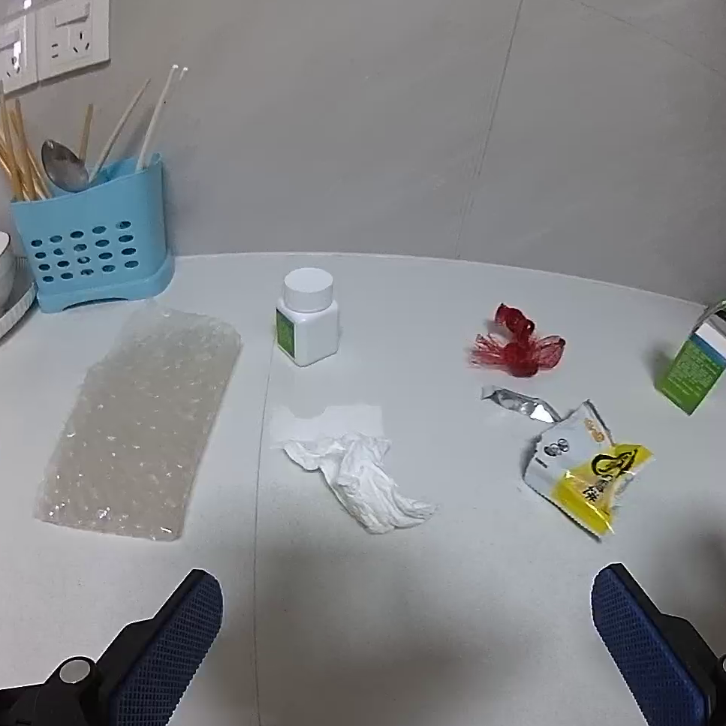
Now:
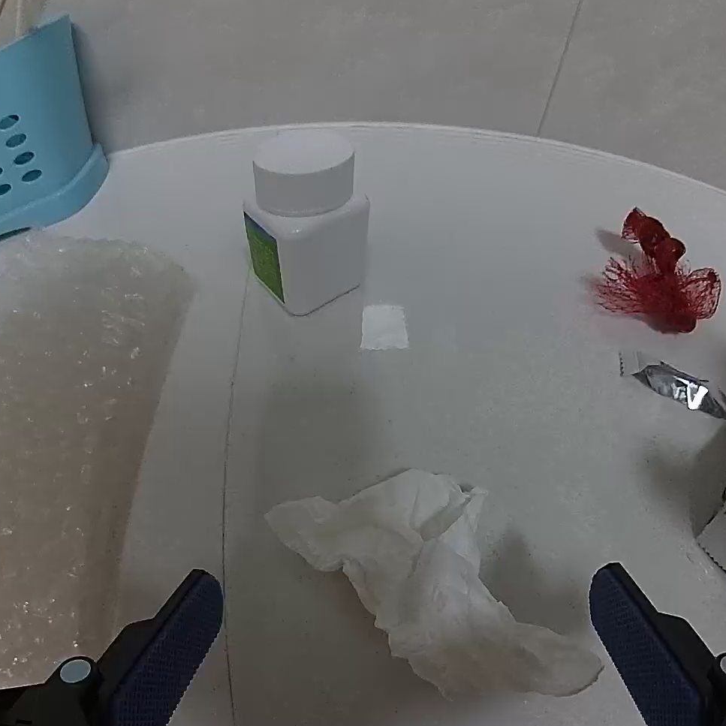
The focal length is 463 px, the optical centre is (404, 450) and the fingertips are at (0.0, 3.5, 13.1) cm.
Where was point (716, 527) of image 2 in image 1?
[532, 469]
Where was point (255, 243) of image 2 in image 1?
[280, 324]
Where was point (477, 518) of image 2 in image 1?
[385, 449]
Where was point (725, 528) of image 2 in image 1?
[537, 469]
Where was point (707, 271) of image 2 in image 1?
[556, 338]
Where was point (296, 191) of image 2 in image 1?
[304, 300]
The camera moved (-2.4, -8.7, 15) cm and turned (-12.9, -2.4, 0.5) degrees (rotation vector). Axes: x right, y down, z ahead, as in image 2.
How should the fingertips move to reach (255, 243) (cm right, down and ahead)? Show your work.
Match in image 1: (280, 324)
Lens distortion: too large to triangulate
Depth: about 16.6 cm
Right of the camera: about -6.0 cm
Down from the camera: about -8.3 cm
Offset = (right, down, depth) - fingertips = (-6.0, -8.3, 16.6) - (0.0, 3.5, 13.1) = (-6.0, -11.8, 3.5) cm
Between the fingers? no
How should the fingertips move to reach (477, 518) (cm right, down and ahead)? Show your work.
Match in image 1: (385, 449)
Lens distortion: small
Without the rotation = (385, 449) rotated by (12.9, 2.4, -0.5) degrees = (404, 343)
Parallax in y = 343 - 518 = -175 px
Pixels from centre = 343 - 450 = -107 px
Depth = (focal length * move down - pixels from centre * move ahead) / parallax = (463 * (-8.7) - (-107) * 15) / (-175) = (-4028.1 - (-1605)) / (-175) = -2423.1 / (-175) = 13.8 cm
Right of the camera = (x - centre x) * depth / focal length = (477 - 404) * 13.8 / 463 = 2.2 cm
Down from the camera = (y - centre y) * depth / focal length = (518 - 450) * 13.8 / 463 = 2.0 cm
Offset = (right, down, depth) - fingertips = (2.2, 2.0, 13.8) - (0.0, 3.5, 13.1) = (2.2, -1.5, 0.7) cm
Between the fingers? maybe
